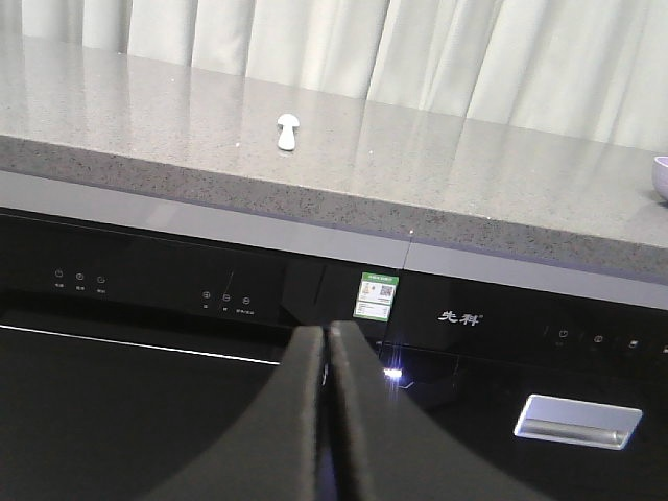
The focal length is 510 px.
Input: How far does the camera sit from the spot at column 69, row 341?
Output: Its depth is about 64.6 centimeters.
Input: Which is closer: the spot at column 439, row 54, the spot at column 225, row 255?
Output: Pretty sure it's the spot at column 225, row 255.
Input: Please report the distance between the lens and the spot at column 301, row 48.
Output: 112.1 centimeters from the camera.
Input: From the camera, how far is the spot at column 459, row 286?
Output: 63.0 centimeters or so.
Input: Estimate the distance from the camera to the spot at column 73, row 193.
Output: It's 57.7 centimeters away.
